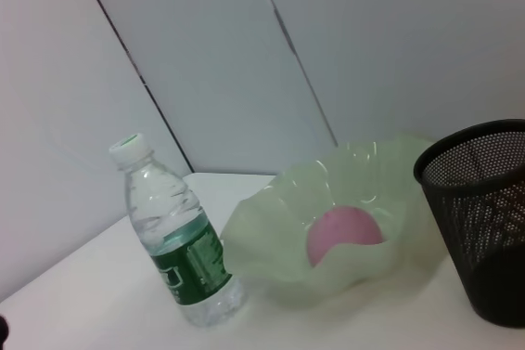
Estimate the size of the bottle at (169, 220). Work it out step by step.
True span: about 17.9 cm
Opposite edges: (125, 139), (223, 320)
Span in the image = sqrt((223 - 125)^2 + (320 - 139)^2) = 206 px
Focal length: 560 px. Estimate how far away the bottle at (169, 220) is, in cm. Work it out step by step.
Distance from the camera = focal length * true span / span in the image = 560 * 17.9 / 206 = 48.7 cm
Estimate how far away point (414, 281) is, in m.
0.431
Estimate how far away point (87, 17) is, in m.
0.871
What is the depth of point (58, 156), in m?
0.839
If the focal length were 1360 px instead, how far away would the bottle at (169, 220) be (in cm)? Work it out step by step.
Distance from the camera = focal length * true span / span in the image = 1360 * 17.9 / 206 = 118.2 cm
